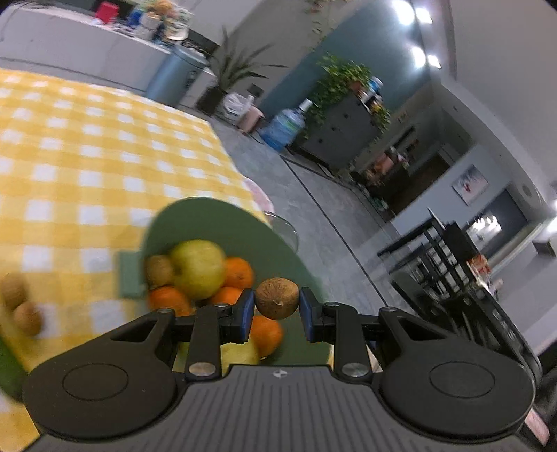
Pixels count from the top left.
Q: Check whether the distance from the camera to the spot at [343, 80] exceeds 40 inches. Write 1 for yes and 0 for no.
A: 1
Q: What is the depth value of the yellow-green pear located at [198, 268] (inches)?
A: Around 8.1 inches.
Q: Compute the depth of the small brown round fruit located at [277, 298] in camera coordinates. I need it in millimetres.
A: It's 129 millimetres away.
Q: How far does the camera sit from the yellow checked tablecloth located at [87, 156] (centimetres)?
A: Looks like 24.5 centimetres.
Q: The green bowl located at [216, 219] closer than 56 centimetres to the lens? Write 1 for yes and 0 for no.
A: 1
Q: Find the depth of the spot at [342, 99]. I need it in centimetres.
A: Maybe 237.9 centimetres.
